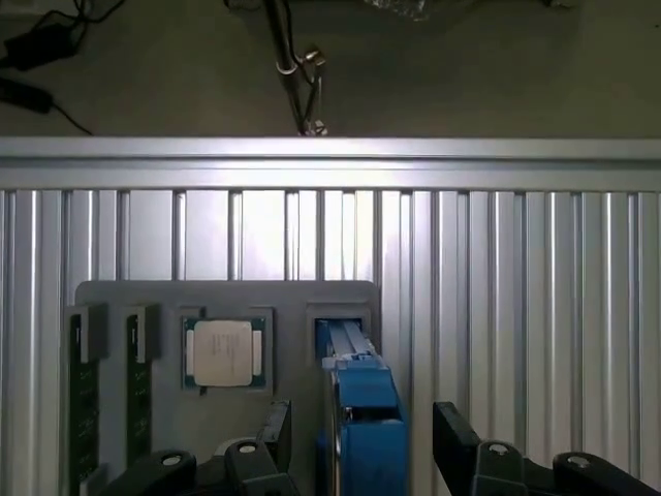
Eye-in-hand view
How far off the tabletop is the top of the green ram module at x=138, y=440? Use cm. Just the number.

3.1

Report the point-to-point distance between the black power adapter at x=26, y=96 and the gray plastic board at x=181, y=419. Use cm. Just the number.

124.5

